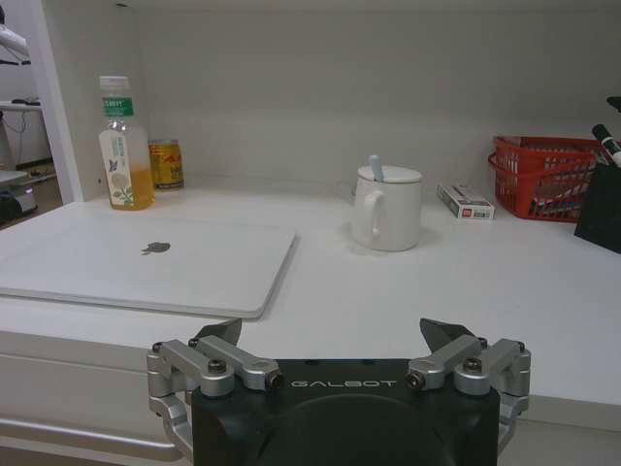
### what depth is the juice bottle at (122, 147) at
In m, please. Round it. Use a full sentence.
The camera is separated from the juice bottle at (122, 147) by 0.57 m.

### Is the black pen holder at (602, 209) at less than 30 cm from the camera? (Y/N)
N

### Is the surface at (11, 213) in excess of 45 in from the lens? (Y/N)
Y

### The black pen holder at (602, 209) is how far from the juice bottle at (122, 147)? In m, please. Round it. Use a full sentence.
The actual distance between the juice bottle at (122, 147) and the black pen holder at (602, 209) is close to 0.70 m.

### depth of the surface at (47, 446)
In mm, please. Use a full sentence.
The surface at (47, 446) lies at roughly 363 mm from the camera.

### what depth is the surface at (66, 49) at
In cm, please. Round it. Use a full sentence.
The surface at (66, 49) has a depth from the camera of 59 cm.

